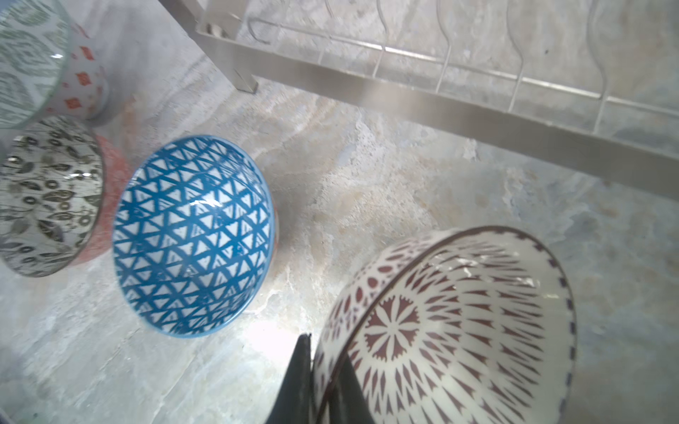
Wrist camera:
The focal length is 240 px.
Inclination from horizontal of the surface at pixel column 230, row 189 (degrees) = 31°
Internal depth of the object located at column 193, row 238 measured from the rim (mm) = 47 millimeters
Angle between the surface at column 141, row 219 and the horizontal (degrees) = 71°
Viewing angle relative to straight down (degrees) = 11°
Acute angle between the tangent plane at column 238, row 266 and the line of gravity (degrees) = 71°
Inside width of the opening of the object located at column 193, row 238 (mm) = 112 millimeters
